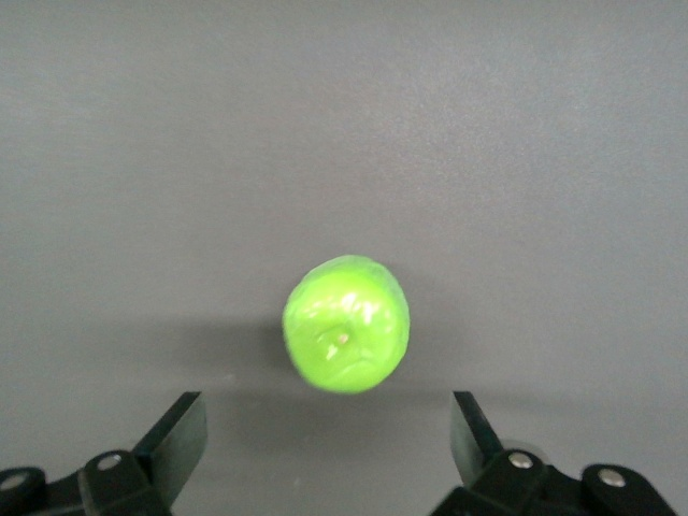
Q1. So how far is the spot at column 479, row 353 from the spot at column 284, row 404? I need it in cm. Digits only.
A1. 13.2

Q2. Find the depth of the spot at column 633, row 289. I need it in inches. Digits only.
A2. 10.1

